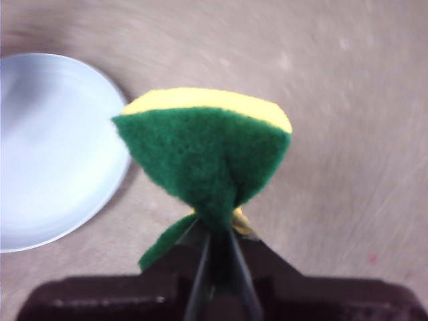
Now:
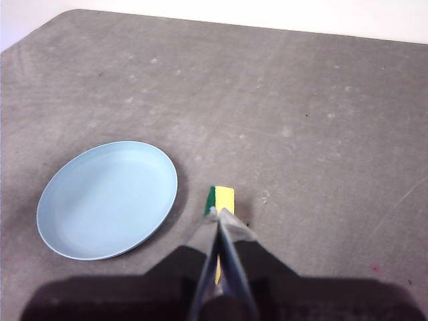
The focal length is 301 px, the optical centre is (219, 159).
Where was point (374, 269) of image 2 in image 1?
[373, 258]
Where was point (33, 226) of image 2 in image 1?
out of view
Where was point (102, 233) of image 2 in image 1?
[21, 200]
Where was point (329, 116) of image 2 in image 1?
[341, 44]
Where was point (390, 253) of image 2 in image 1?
[391, 242]
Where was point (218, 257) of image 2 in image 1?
on the gripper
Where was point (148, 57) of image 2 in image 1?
out of view
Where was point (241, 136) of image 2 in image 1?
[224, 62]
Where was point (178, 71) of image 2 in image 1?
out of view
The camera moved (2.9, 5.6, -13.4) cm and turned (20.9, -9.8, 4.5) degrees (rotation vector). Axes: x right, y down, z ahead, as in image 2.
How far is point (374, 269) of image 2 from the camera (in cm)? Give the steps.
In image 1: (373, 258)
Lens distortion: small
Corrected for the turn = (373, 258) rotated by (-20.9, 9.8, -4.5) degrees = (510, 408)
Parallax in y = 408 - 269 = 139 px
Pixels from centre = 408 - 159 = 249 px
Depth = (focal length · move down - pixels from centre · move ahead) / parallax = (301 · 5.6 - 249 · (-13.4)) / 139 = (1685.6 - (-3336.6)) / 139 = 5022.2 / 139 = 36.1 cm
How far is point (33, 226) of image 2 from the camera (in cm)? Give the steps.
In image 1: out of view, so can't triangulate
Depth by eye ≈ 43.4 cm
